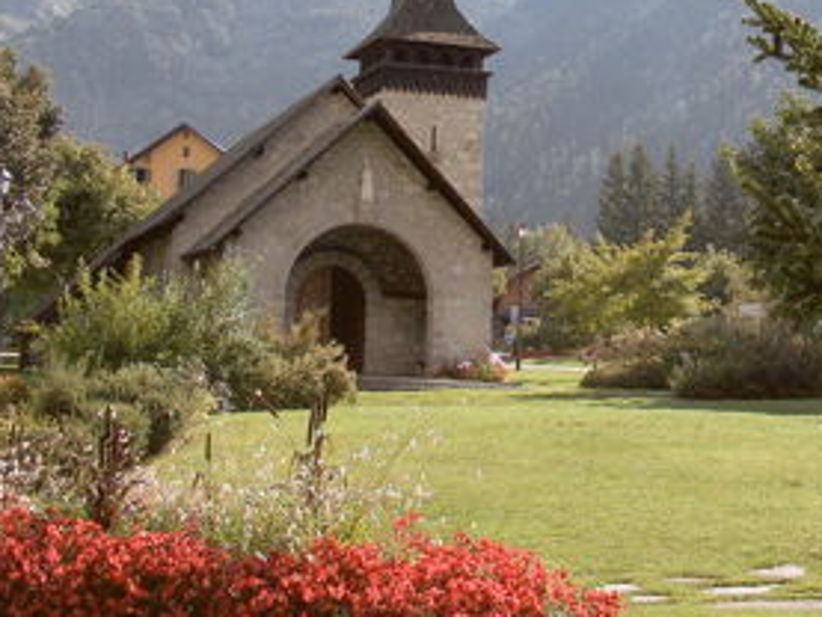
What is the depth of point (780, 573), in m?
8.766
